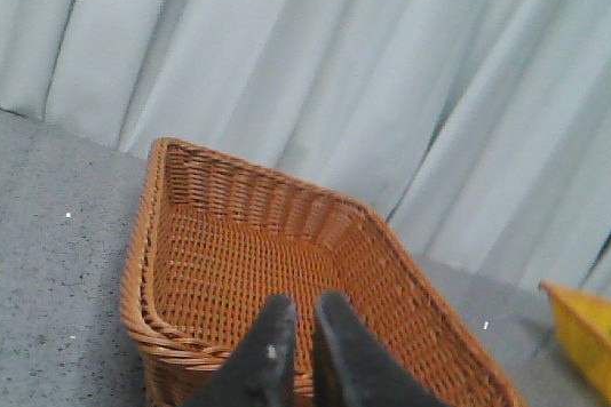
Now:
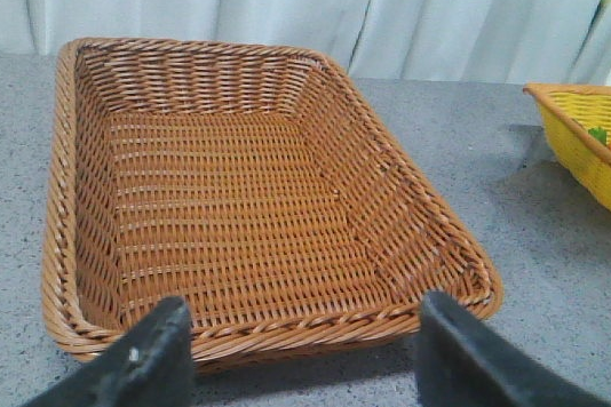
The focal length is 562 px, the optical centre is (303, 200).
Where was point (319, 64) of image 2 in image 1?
[363, 212]
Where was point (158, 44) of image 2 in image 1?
[232, 160]
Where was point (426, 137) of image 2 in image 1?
hidden
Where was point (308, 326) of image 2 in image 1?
hidden
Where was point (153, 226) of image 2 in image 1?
[199, 296]
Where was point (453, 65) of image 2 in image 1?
[472, 257]
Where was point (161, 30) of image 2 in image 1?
hidden
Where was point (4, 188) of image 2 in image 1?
[71, 233]
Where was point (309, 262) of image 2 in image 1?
hidden
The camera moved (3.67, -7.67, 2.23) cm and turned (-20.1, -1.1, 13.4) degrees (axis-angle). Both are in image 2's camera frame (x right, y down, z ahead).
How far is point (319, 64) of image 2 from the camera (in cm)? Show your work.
Same point in image 1: (363, 212)
Lens distortion: small
Without the rotation = (363, 212) rotated by (20.1, 1.1, -13.4) degrees = (355, -7)
Parallax in y = -7 - 64 = -71 px
Pixels from centre = -7 - 200 = -207 px
Depth = (focal length * move down - pixels from centre * move ahead) / parallax = (562 * (-7.67) - (-207) * 2.23) / (-71) = (-4310.54 - (-461.61)) / (-71) = -3848.93 / (-71) = 54.2 cm
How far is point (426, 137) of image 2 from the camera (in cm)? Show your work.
Same point in image 1: hidden, so can't triangulate
Depth ~ 59.8 cm
